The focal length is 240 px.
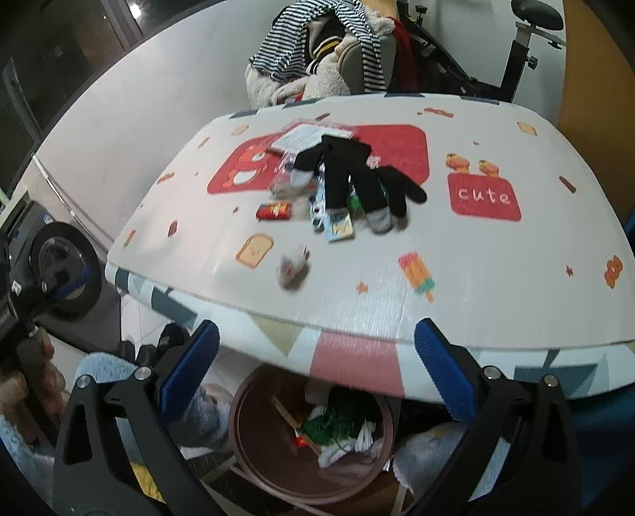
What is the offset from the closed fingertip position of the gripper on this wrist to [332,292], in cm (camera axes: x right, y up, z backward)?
(1.3, 0.1, -10.0)

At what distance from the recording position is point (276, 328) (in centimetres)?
22.6

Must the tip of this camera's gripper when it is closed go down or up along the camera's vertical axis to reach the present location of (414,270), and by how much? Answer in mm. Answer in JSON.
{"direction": "up", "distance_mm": 22}

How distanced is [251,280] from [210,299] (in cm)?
5.8

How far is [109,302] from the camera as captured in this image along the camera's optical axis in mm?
979

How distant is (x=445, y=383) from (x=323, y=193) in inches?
9.21

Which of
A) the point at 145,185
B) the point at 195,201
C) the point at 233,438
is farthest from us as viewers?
the point at 145,185

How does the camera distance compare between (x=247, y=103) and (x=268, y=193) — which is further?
(x=247, y=103)

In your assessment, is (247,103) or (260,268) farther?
(247,103)

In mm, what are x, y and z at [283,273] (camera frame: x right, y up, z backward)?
(-33, -18, -232)

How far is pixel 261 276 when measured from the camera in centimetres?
26.4

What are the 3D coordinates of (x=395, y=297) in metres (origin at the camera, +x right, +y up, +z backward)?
(0.069, -0.038, -0.209)

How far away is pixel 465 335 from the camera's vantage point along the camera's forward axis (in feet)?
0.557

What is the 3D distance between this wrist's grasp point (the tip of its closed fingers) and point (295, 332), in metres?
0.100

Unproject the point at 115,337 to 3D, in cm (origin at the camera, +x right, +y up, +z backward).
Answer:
(-106.6, -43.6, -89.9)

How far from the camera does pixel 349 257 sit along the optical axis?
246 millimetres

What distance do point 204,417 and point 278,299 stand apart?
0.436 meters

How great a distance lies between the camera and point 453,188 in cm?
25.7

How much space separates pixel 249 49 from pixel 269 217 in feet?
3.517

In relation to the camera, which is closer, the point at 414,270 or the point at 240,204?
the point at 414,270

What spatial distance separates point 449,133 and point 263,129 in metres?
0.391

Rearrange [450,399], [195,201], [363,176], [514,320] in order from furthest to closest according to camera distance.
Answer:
1. [195,201]
2. [363,176]
3. [514,320]
4. [450,399]

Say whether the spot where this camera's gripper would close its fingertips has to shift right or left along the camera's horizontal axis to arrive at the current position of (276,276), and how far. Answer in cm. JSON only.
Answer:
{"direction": "left", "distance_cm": 4.1}

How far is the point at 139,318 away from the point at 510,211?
1.399 metres

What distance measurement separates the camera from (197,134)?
0.614m

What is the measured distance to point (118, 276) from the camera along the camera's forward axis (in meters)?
0.372

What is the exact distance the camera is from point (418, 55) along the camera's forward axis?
0.731 m
